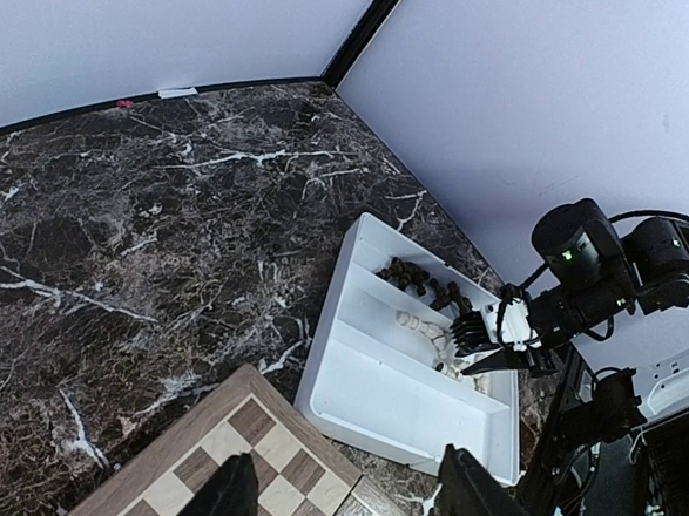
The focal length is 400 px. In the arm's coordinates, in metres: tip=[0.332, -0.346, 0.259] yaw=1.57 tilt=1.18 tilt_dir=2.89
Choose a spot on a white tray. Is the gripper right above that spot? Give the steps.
White tray: pixel (371, 391)
Where the gripper would land: (183, 503)
Offset right in the image ≈ 0.174 m
Offset up in the image ≈ 0.133 m
Image right, in the arm's axes = (cos(yaw), sin(yaw)) = (cos(1.57), sin(1.57)) = (0.001, 1.000)
Image up, in the arm's axes = (-sin(yaw), cos(yaw)) = (-1.000, 0.001)
Move = offset right * image right + offset up * image up = 0.174 * (0.001, 1.000) + 0.133 * (-1.000, 0.001) = (-0.133, 0.174) m
New position = tip + move = (0.332, -0.346) + (-0.133, 0.174) = (0.199, -0.172) m
Distance to move = sqrt((-0.133)^2 + 0.174^2) = 0.219 m
Lined up (within 0.02 m)? 0.219 >= 0.02, so no
